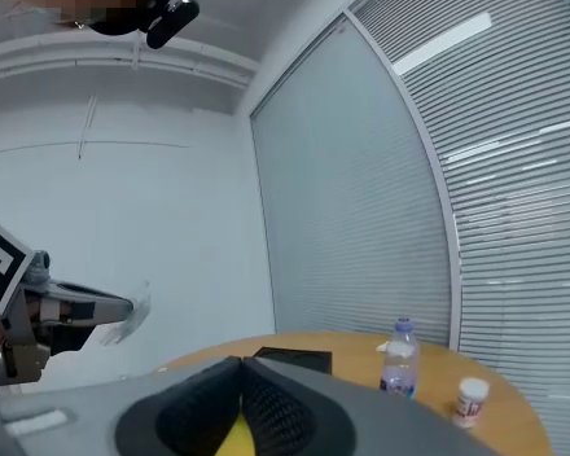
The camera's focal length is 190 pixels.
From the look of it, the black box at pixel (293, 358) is 0.44 meters from the camera.
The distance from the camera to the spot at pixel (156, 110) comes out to 1.42 meters.
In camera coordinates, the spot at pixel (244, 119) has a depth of 1.71 meters.
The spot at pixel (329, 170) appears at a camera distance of 1.04 meters.
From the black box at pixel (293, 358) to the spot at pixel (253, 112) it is 1.79 meters.
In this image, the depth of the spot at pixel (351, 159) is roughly 0.94 meters.
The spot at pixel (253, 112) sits 1.60 meters from the camera.
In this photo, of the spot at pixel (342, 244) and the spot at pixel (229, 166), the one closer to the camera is the spot at pixel (342, 244).
